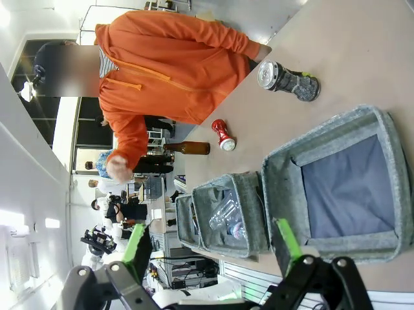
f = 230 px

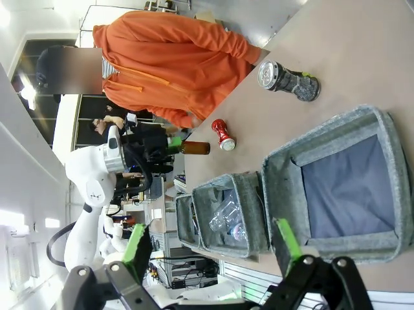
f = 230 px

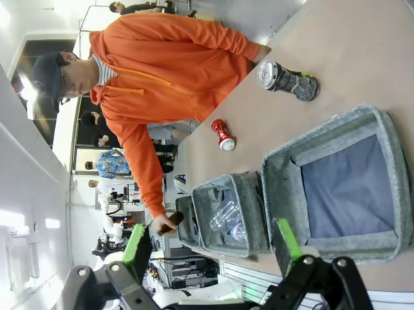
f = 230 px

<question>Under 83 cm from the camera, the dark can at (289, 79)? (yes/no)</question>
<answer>Yes</answer>
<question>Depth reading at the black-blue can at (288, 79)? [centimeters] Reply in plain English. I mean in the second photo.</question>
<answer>The depth is 41 cm.</answer>
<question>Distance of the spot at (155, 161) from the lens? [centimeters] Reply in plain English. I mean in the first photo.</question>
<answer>Its depth is about 460 cm.</answer>
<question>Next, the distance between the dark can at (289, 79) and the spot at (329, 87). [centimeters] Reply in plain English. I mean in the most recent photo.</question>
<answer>They're about 9 cm apart.</answer>
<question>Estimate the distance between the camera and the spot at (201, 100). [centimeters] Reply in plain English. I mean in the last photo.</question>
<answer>Close to 90 cm.</answer>
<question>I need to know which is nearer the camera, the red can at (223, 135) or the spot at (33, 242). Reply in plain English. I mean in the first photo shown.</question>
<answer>The red can at (223, 135) is closer to the camera.</answer>
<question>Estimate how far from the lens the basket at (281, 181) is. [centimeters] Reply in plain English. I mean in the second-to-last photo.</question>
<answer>50 cm.</answer>
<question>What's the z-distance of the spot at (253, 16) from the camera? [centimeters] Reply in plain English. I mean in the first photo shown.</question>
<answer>The spot at (253, 16) sits about 211 cm away.</answer>
